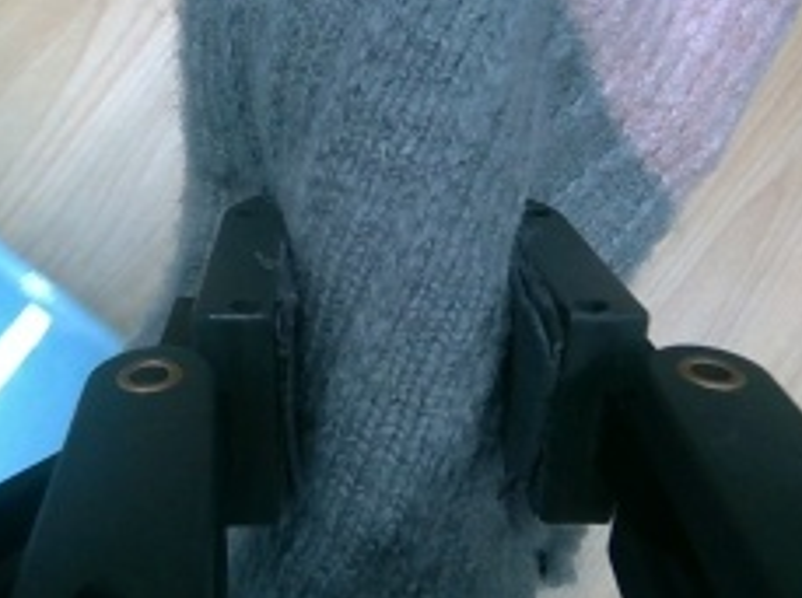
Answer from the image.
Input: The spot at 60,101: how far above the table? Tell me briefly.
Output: Its height is 0.0 centimetres.
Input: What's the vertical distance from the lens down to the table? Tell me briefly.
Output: It's 24.3 centimetres up.
